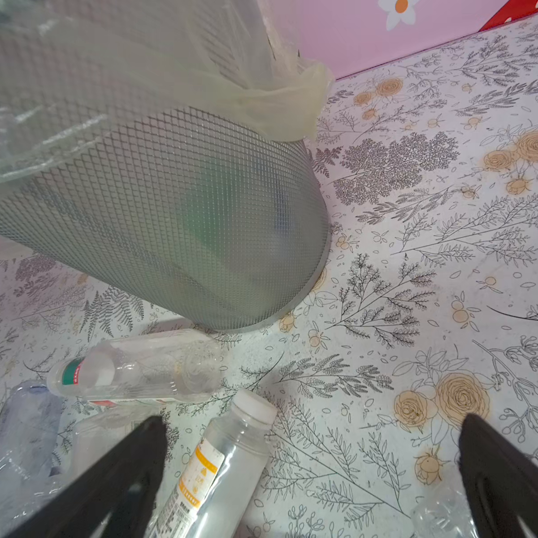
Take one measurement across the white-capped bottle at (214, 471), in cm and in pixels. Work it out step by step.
Real size ~ 5.6 cm
Edges: (190, 458), (253, 491)
Apparent size = sqrt((253 - 190)**2 + (491 - 458)**2) = 71 px
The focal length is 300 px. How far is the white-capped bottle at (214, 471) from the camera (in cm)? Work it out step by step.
Depth = focal length * real size / apparent size = 300 * 5.6 / 71 = 23.7 cm
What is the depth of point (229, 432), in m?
0.244
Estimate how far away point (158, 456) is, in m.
0.093
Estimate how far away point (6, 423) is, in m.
0.349
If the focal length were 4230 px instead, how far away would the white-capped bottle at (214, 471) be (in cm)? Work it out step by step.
Depth = focal length * real size / apparent size = 4230 * 5.6 / 71 = 333.6 cm
